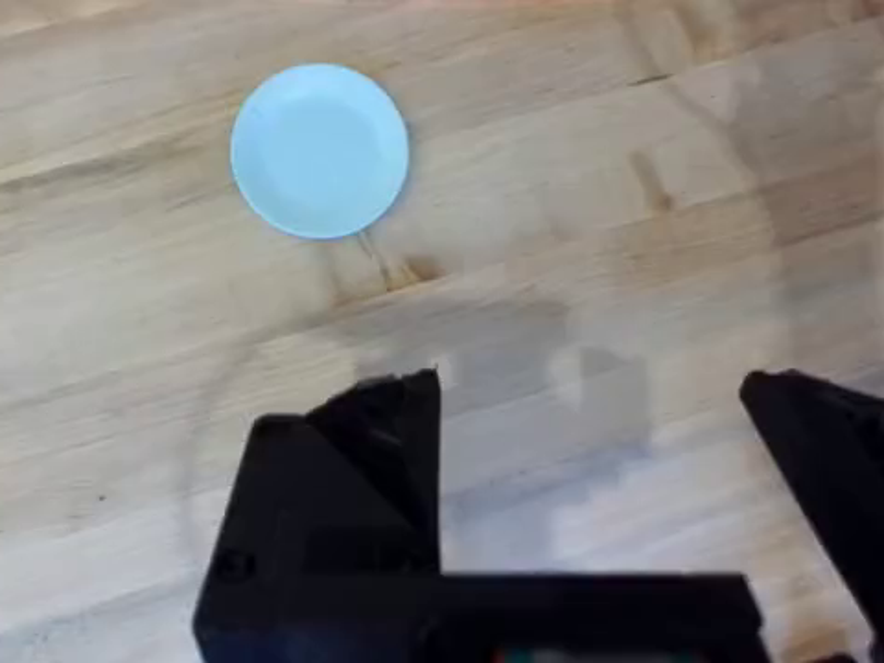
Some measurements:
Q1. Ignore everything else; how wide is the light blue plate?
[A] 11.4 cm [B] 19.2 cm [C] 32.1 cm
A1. [A]

